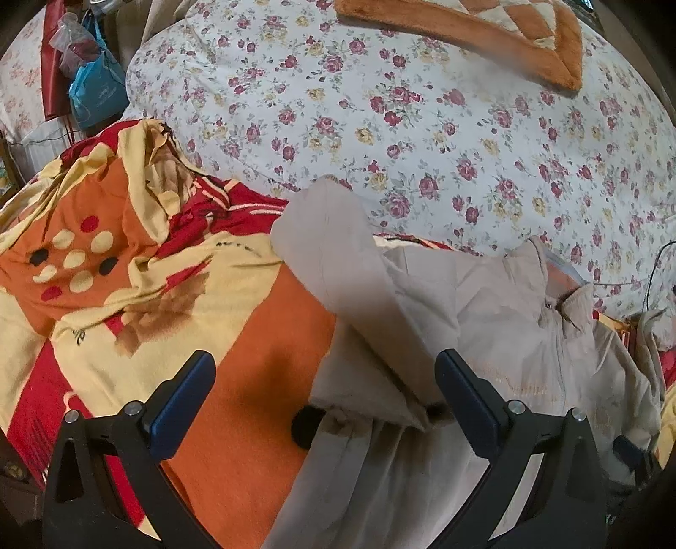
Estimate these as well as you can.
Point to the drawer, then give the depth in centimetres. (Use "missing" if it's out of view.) missing
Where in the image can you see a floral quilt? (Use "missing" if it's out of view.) (x=422, y=126)
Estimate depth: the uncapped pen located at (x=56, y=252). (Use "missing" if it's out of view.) missing
